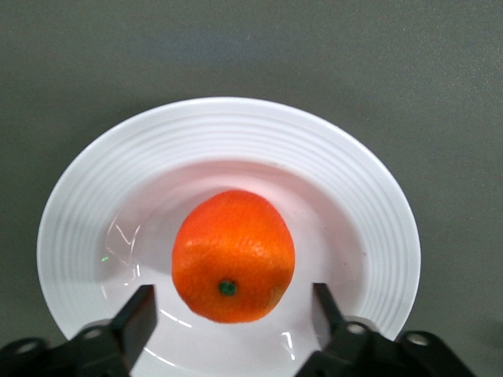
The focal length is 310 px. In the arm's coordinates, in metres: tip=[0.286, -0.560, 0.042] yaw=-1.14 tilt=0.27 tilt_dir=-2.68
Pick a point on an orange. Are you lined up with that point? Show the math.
Orange: pixel (233, 255)
Spot straight below the gripper: (234, 306)
Offset right in the image ≈ 0.001 m
Offset up in the image ≈ 0.041 m
Image right, in the arm's axes = (cos(yaw), sin(yaw)) = (cos(-1.14), sin(-1.14)) = (0.418, -0.909)
Image up, in the arm's axes = (-sin(yaw), cos(yaw)) = (0.909, 0.418)
Move = offset right × image right + offset up × image up = 0.001 × (0.418, -0.909) + 0.041 × (0.909, 0.418) = (0.038, 0.016) m
Goal = tip + move = (0.286, -0.560) + (0.038, 0.016) = (0.324, -0.544) m
Distance to move = √(0.038² + 0.016²) = 0.041 m
Lined up (within 0.02 m)? 0.041 ≥ 0.02, so no
